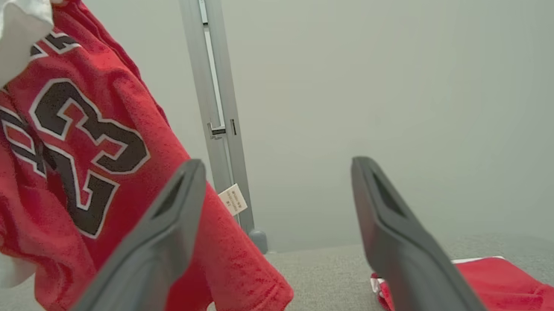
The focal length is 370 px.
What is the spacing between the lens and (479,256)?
0.459m

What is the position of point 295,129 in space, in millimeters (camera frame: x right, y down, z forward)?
(38, -57, 783)

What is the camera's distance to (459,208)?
829mm

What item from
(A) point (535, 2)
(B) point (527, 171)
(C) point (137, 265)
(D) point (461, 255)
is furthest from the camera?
(B) point (527, 171)

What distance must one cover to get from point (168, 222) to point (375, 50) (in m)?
0.730

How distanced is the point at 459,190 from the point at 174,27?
70.1 centimetres

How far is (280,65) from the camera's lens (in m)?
0.747

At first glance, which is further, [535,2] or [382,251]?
[535,2]

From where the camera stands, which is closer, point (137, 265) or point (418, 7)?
point (137, 265)

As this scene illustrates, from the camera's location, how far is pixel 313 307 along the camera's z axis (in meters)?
0.387

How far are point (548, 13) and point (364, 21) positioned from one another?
36.6 centimetres

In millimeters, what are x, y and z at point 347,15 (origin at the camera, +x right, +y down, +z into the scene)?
(138, -280, 720)

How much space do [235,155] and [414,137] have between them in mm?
385

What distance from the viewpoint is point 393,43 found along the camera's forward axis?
73.5cm

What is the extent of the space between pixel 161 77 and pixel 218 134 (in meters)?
0.167

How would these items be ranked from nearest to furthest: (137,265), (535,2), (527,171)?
(137,265) < (535,2) < (527,171)

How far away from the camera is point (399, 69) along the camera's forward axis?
0.749 m

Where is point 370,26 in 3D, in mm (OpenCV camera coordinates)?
(185, -258, 726)

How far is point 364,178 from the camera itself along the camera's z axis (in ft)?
0.330

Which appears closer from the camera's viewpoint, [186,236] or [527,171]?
[186,236]

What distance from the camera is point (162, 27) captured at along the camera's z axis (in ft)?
2.361

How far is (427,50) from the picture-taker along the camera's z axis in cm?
73.9
